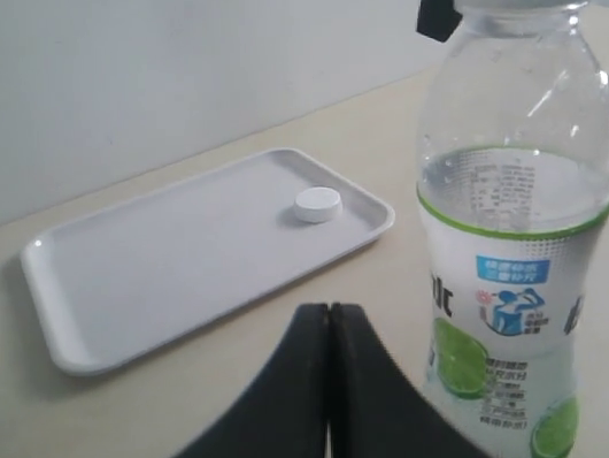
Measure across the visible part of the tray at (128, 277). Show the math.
Real size ≈ 26.2 cm
Edge pixels: (38, 314), (369, 193)
Apparent size = √((369 - 38)² + (314 - 193)²) = 352 px
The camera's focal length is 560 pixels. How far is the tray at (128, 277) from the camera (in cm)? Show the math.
Distance = focal length · real size / apparent size = 560 · 26.2 / 352 = 41.7 cm
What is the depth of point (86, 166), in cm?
54.3
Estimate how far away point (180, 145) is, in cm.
59.1
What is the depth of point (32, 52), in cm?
48.0
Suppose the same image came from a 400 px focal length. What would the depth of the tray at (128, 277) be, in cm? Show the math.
Distance = focal length · real size / apparent size = 400 · 26.2 / 352 = 29.8 cm
